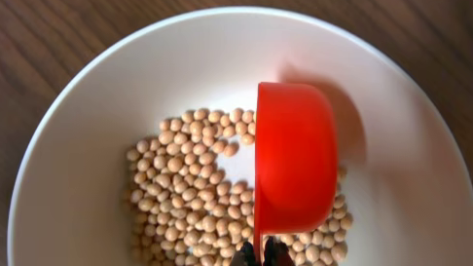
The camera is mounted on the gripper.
[request] How long is the scoop in reality?
A. 2.1 in
B. 7.0 in
C. 4.7 in
D. 3.2 in
[reply] A.
